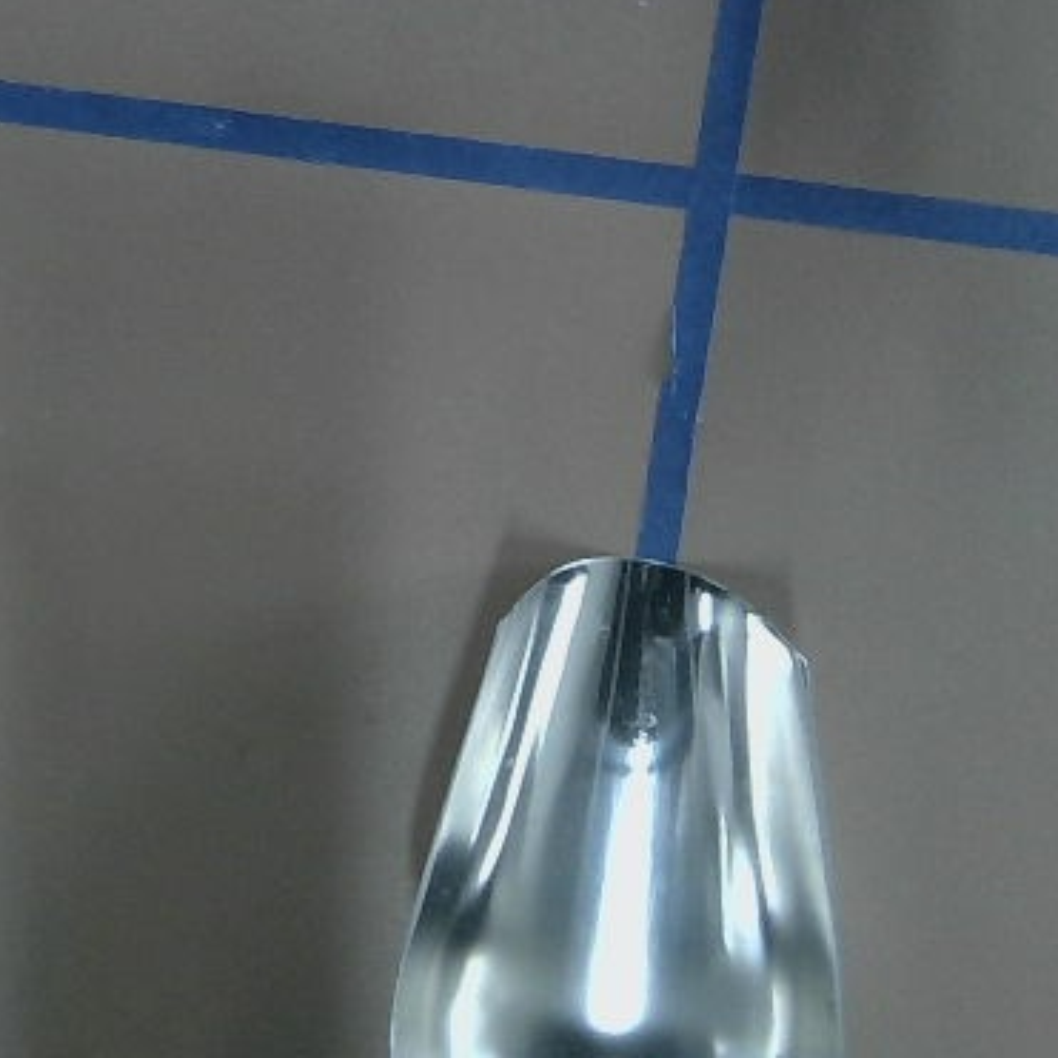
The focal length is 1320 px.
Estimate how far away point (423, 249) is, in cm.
32.0
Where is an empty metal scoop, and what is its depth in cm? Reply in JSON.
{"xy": [631, 831], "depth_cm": 29.5}
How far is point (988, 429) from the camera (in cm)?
31.3
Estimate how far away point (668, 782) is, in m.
0.297
